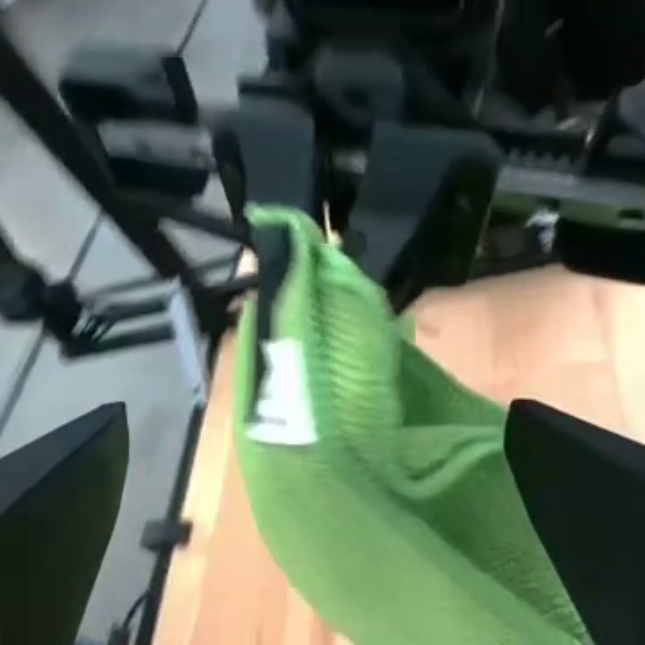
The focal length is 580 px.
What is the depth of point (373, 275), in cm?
13.6
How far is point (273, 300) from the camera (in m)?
0.120
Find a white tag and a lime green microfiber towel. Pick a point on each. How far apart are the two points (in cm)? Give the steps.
White tag: pixel (280, 427), depth ≈ 10.6 cm
Lime green microfiber towel: pixel (391, 429), depth ≈ 10.5 cm
Offset in the image plane ≈ 2.0 cm
Depth offset = 10.6 - 10.5 = 0.1 cm
Total distance = √(offset in the image plane² + depth offset²) = √(2.0² + 0.1²) = 2.0 cm
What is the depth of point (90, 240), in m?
2.935
